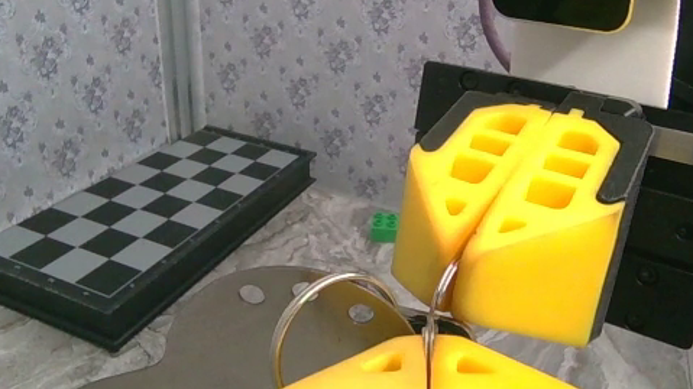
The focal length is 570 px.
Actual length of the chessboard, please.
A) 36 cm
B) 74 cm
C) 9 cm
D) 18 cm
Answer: A
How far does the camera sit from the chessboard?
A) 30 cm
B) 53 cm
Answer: B
